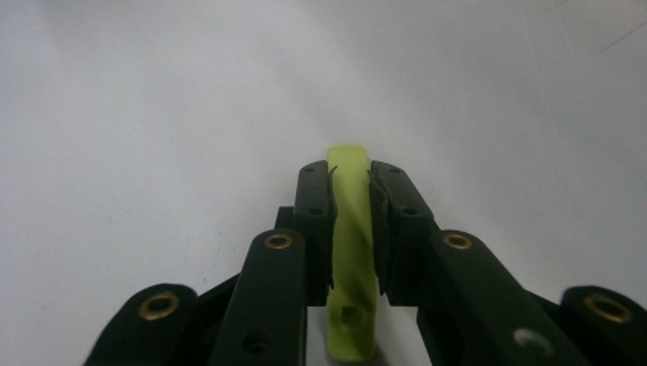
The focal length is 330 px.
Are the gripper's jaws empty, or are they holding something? Holding something
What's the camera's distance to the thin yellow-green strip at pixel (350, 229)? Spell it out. Three inches
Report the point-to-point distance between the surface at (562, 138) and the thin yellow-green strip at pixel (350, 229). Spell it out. Four inches
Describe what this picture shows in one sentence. A black robotic gripper has a narrow yellow-green object between its two fingers, above a plain whitish surface.
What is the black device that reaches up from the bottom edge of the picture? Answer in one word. Gripper
